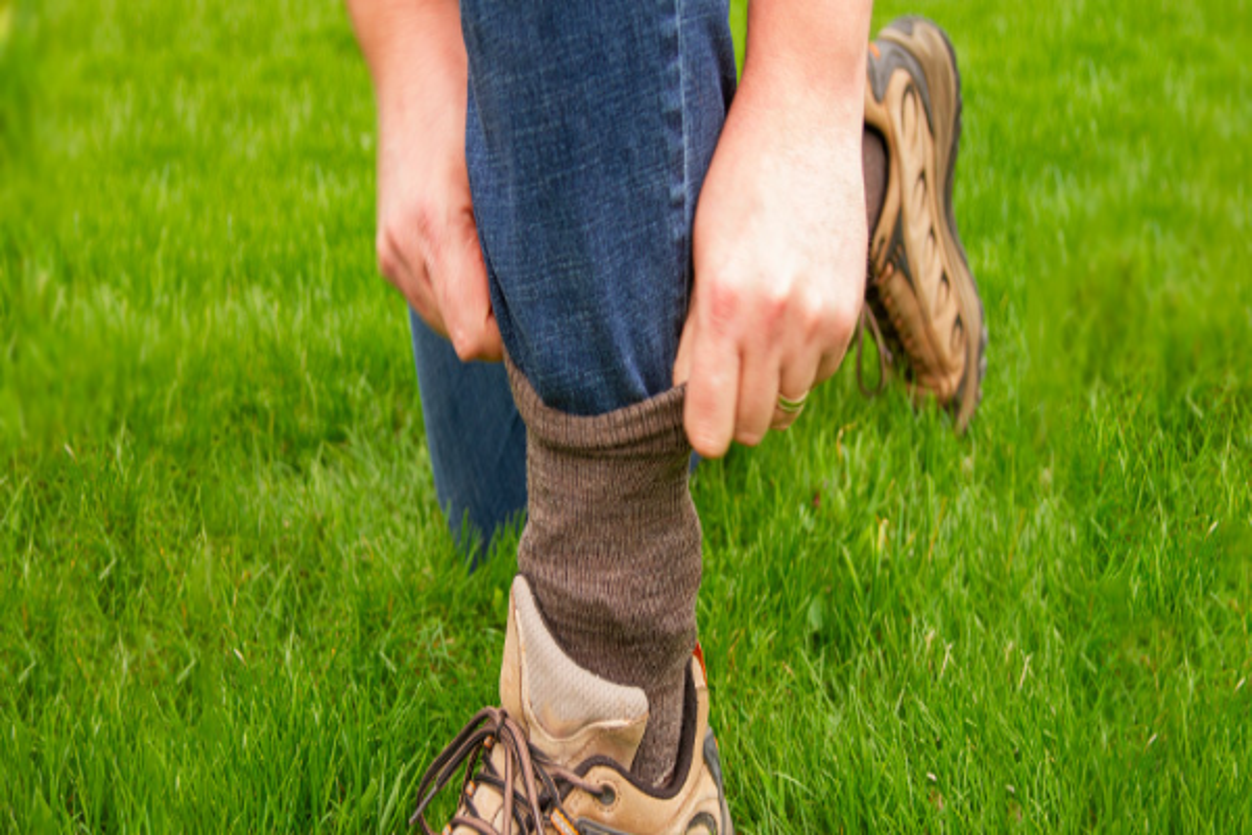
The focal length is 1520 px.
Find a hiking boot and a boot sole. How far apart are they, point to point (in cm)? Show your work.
Hiking boot: pixel (921, 222), depth ≈ 113.7 cm
Boot sole: pixel (946, 188), depth ≈ 121.9 cm
Difference in the image plane ≈ 5.2 cm
Depth difference = 121.9 - 113.7 = 8.2 cm
Straight-line distance = sqrt(difference in the image plane^2 + depth difference^2) = sqrt(5.2^2 + 8.2^2) = 9.7 cm
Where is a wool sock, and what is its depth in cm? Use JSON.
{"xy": [614, 552], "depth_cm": 76.5}
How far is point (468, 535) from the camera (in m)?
1.043
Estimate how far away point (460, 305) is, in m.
0.763
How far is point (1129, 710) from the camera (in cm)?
89.8
